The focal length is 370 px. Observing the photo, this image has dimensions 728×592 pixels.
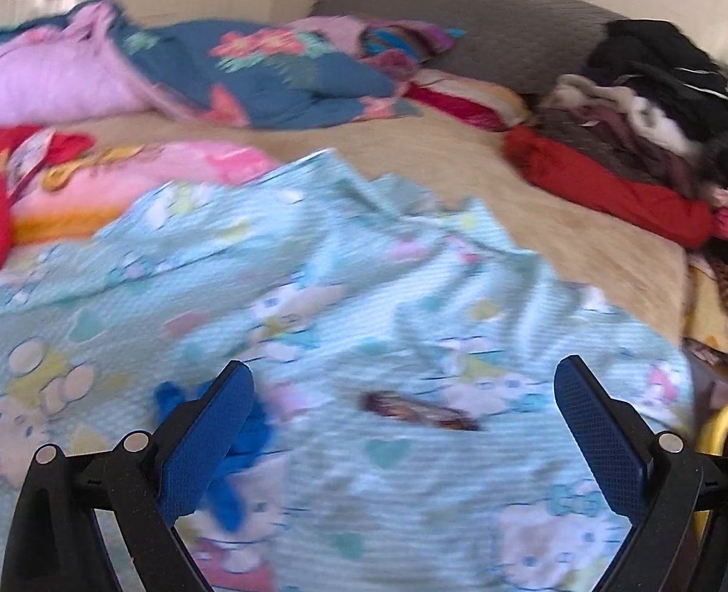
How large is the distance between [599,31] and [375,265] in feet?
4.621

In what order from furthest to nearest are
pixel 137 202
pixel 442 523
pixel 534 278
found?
1. pixel 534 278
2. pixel 137 202
3. pixel 442 523

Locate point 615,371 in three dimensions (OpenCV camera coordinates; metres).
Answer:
(0.229, 0.075, 0.279)

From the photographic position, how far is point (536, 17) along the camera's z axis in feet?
3.419

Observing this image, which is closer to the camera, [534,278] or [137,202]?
[137,202]

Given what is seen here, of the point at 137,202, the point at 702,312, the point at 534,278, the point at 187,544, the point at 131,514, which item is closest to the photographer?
the point at 131,514

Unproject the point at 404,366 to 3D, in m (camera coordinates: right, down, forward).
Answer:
(0.029, 0.052, 0.268)

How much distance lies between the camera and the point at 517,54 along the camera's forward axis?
3.754 ft

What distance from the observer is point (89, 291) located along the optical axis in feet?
0.828

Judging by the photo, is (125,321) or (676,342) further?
(676,342)

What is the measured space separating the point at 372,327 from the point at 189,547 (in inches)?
8.30

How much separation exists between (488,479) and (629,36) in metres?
1.197

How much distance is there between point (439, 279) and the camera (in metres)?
0.350

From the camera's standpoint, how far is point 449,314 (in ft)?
1.067

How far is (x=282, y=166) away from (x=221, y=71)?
38.4 centimetres

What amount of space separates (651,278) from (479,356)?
1.312 feet

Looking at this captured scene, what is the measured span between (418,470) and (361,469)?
0.119 ft

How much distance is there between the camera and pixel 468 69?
128.6cm

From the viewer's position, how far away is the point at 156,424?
196mm

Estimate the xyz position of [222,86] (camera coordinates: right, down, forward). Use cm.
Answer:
(-30.3, -41.9, 63.4)

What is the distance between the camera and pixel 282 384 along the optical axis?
0.774 ft

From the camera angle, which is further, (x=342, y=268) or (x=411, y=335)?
(x=342, y=268)

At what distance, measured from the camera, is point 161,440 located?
0.075m
